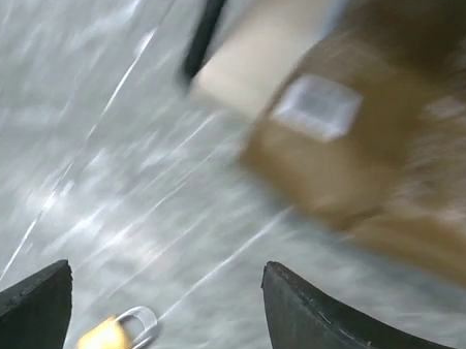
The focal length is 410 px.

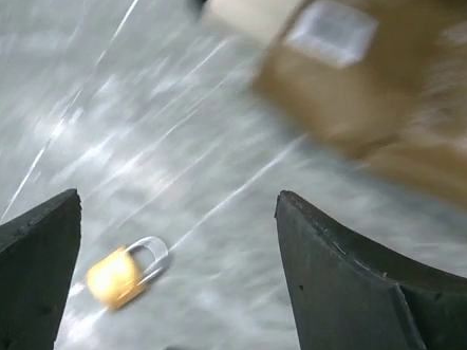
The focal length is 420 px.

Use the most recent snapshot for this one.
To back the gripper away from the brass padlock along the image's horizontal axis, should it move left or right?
Right

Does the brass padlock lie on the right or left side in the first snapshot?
Left

